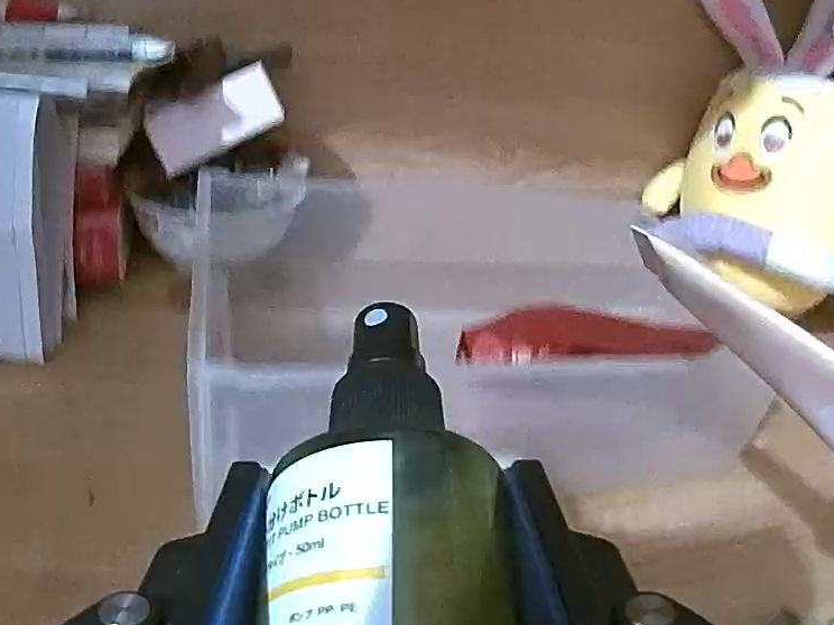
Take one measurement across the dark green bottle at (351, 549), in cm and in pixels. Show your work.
Physical size: about 3.5 cm
Endpoints: (266, 553), (506, 542)
Size in the image = sqrt((506 - 266)^2 + (553 - 542)^2) = 240 px
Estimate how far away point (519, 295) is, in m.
0.41
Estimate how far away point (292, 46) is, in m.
0.41
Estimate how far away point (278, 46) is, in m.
0.41
